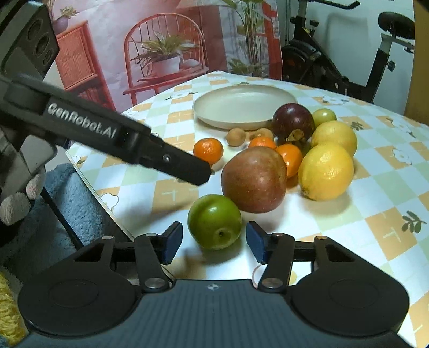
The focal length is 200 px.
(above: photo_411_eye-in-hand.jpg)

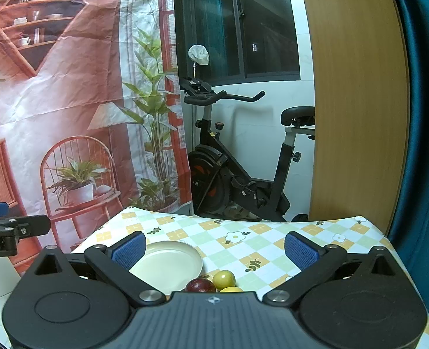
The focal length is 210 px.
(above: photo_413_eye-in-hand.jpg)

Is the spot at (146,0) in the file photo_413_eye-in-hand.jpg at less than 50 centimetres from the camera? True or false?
False.

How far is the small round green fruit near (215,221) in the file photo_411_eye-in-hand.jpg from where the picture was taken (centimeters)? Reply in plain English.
It's roughly 14.5 centimetres from the lens.

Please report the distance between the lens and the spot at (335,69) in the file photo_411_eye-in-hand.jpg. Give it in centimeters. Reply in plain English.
Close to 82.3 centimetres.

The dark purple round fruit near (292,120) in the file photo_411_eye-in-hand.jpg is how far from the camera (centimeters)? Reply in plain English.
Estimated at 22.5 centimetres.

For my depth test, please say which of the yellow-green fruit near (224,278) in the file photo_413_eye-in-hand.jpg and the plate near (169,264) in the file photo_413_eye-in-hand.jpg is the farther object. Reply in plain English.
I'd go with the plate.

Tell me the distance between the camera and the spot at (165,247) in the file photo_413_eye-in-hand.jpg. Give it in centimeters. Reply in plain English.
Approximately 53.1 centimetres.

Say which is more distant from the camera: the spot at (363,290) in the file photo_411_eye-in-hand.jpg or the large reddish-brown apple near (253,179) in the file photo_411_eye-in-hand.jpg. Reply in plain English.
The large reddish-brown apple near (253,179) in the file photo_411_eye-in-hand.jpg is deeper.

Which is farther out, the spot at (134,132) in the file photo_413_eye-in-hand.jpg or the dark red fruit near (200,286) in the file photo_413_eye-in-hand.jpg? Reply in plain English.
The spot at (134,132) in the file photo_413_eye-in-hand.jpg is farther.

